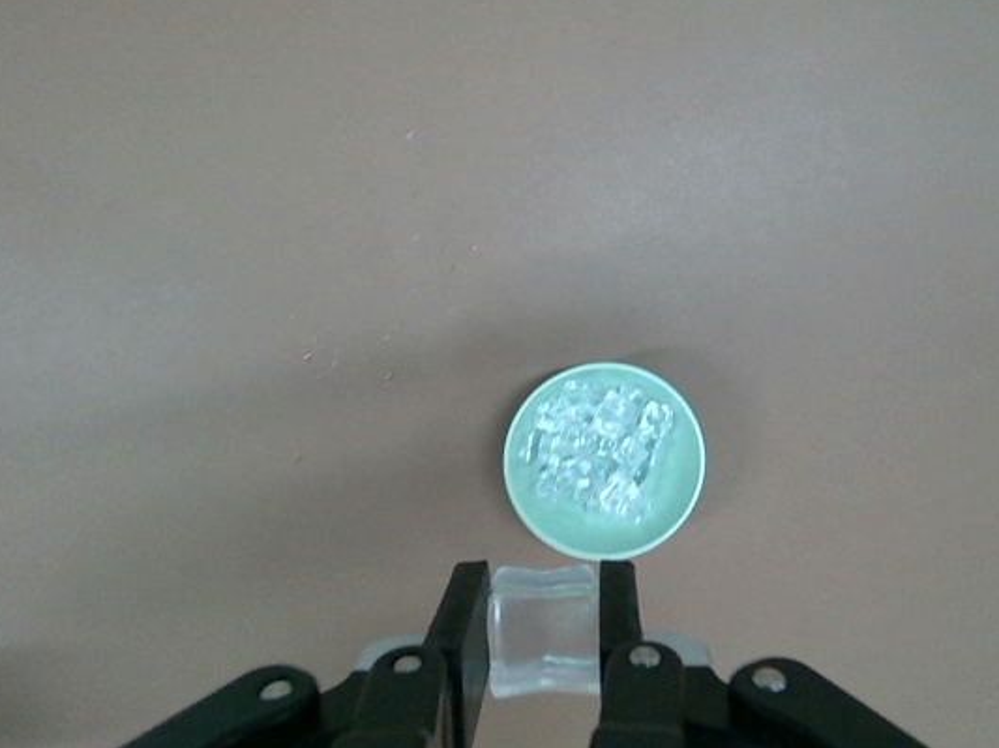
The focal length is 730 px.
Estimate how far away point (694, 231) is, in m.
0.523
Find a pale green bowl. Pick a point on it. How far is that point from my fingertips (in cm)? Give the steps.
Where the fingertips would meet: at (543, 600), depth ≈ 16.4 cm
Pale green bowl: at (593, 538), depth ≈ 51.0 cm
Ahead = object depth − fingertip depth = 51.0 − 16.4 = 34.6 cm
Right of the fingertips ≈ 1.2 cm
Down from the fingertips ≈ 8.3 cm
Straight-line distance = √(ahead² + right² + down²) = √(34.6² + 1.2² + 8.3²) = 35.6 cm
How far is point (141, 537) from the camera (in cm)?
54.1
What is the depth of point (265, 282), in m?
0.523
